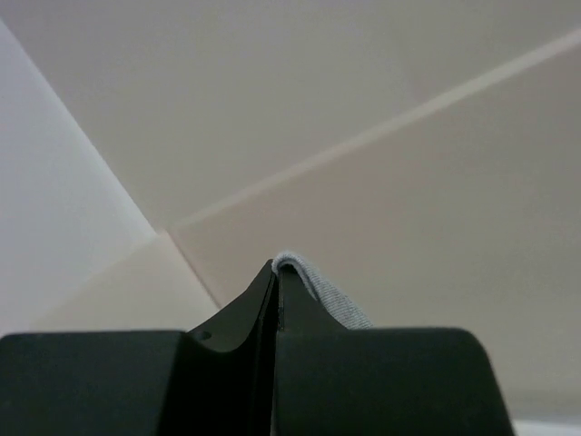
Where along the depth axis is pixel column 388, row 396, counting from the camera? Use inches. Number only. 1.2
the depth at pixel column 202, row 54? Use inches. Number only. 23.1
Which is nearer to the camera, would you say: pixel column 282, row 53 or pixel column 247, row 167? pixel column 282, row 53
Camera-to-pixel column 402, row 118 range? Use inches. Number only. 18.9
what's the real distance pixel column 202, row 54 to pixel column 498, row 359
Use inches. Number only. 27.6
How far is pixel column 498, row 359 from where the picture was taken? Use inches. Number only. 23.0
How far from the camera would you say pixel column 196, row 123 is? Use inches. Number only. 26.0
